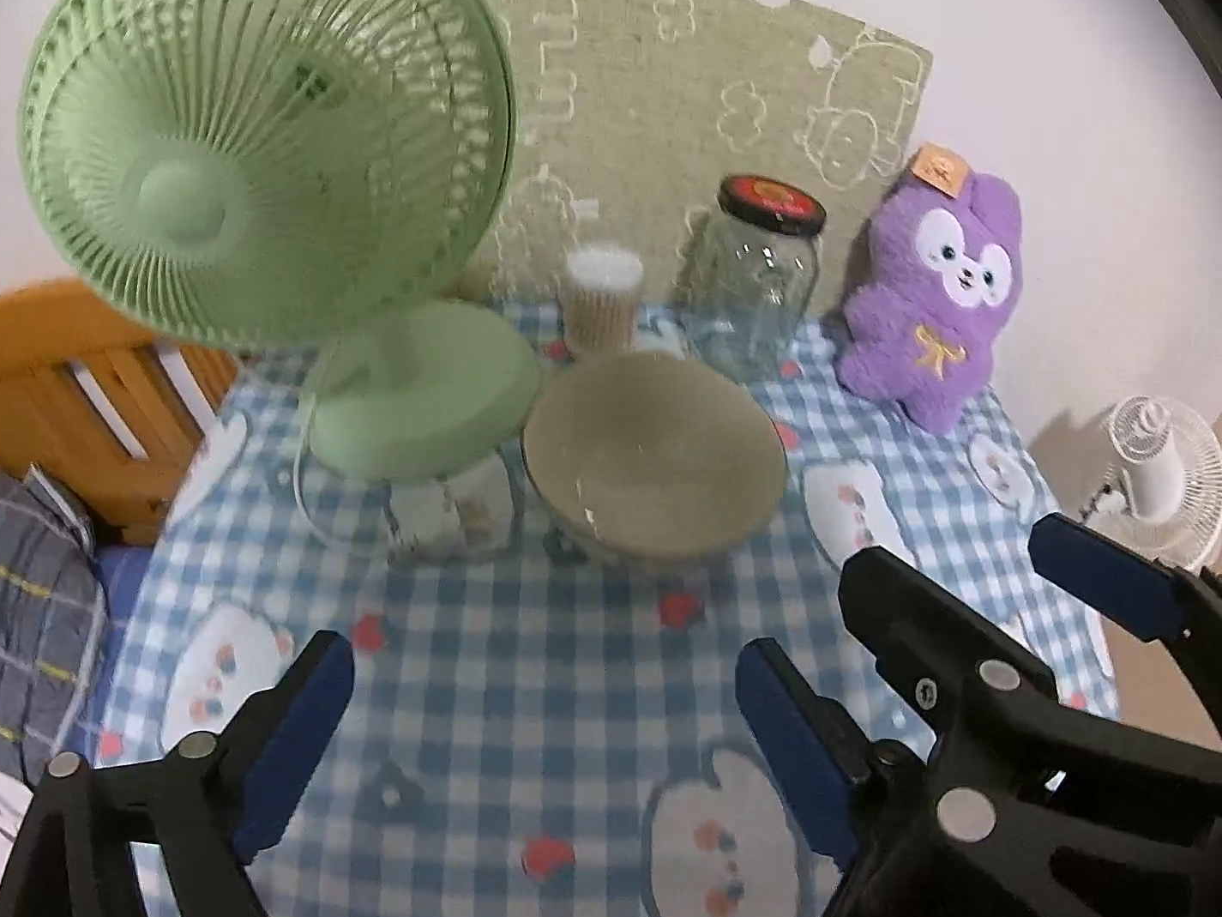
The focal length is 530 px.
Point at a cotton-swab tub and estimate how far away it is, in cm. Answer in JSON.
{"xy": [603, 296], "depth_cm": 32.7}
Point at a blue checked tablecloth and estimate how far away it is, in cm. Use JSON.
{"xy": [520, 666], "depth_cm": 24.8}
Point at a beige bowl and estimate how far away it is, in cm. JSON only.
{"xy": [652, 459], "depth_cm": 27.9}
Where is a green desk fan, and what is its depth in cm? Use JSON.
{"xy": [271, 150], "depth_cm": 11.8}
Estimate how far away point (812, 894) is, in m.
0.170
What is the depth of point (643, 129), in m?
0.296
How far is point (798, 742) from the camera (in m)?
0.079
